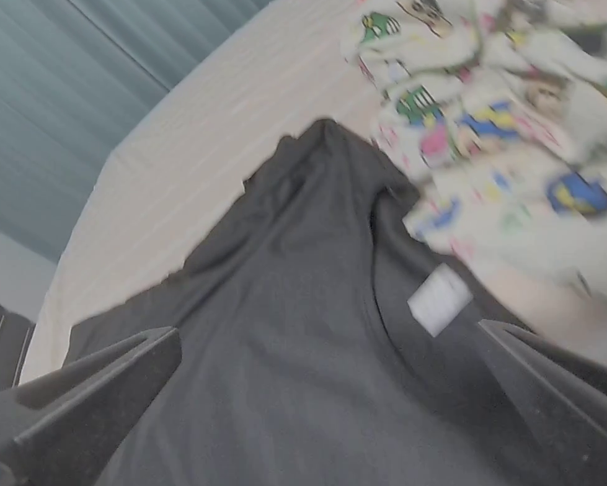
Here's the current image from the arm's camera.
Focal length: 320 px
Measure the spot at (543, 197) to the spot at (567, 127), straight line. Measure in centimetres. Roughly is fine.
4 cm
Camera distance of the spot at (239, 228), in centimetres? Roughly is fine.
32 cm
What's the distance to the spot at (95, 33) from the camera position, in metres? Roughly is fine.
1.11 m
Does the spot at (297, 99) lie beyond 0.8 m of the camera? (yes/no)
no
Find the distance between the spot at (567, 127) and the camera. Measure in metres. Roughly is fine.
0.12 m
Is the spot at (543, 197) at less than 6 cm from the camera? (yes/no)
no
